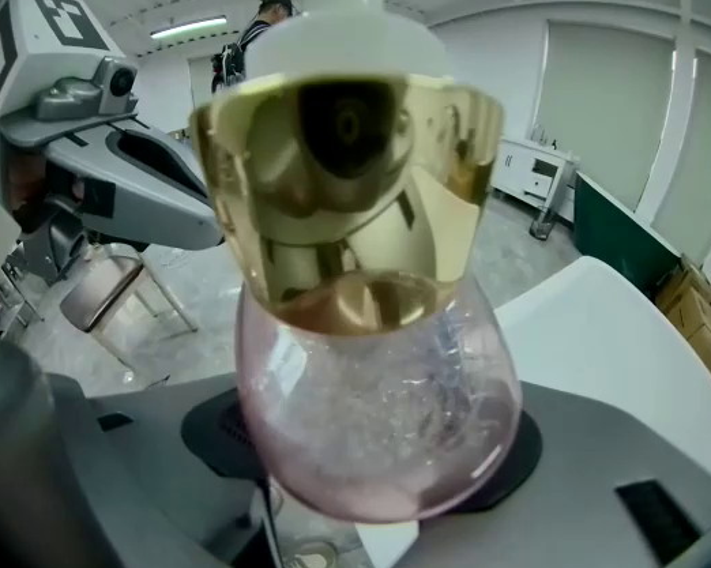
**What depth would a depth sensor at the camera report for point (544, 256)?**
About 1.28 m

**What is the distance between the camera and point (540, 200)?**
About 1.58 m

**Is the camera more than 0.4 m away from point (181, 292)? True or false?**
True

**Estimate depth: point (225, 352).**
About 0.77 m

